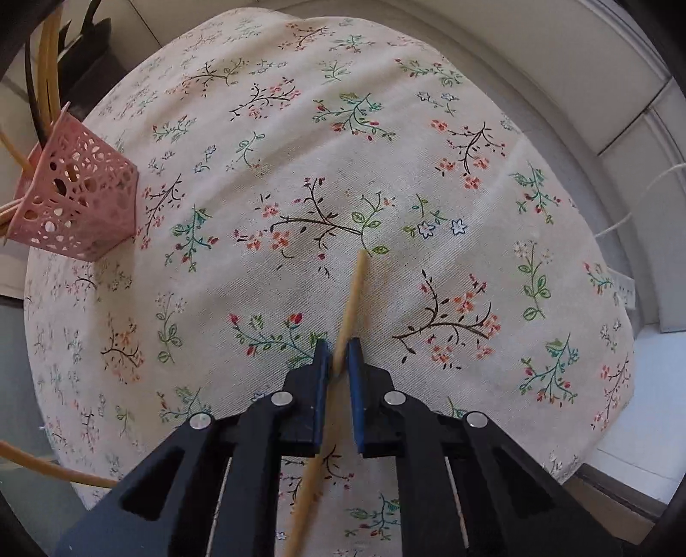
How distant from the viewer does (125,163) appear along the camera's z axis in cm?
13.9

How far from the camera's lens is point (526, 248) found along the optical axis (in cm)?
12.0

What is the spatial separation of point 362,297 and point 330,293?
0.051ft

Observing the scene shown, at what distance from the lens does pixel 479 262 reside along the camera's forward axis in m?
0.123

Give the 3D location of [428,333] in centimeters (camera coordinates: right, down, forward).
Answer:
(4.3, 2.4, 12.0)

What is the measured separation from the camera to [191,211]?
0.144 m

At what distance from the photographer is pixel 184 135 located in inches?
6.22

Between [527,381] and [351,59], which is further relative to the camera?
[351,59]

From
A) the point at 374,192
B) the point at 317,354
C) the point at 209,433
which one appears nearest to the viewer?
the point at 209,433

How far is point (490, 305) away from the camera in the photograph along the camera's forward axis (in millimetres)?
119

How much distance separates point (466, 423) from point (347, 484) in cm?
8.4

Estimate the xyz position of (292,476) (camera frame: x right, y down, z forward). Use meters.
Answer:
(-0.025, 0.104, 0.112)

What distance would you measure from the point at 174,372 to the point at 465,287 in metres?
0.169

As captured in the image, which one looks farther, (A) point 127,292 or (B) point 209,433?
(A) point 127,292

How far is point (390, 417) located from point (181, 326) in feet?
0.403

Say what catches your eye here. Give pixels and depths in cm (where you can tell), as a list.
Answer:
- pink holder [75, 202]
- floral tablecloth [386, 150]: 13.7 cm

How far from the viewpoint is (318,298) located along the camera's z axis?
0.127m

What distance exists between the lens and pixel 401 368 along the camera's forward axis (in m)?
0.119
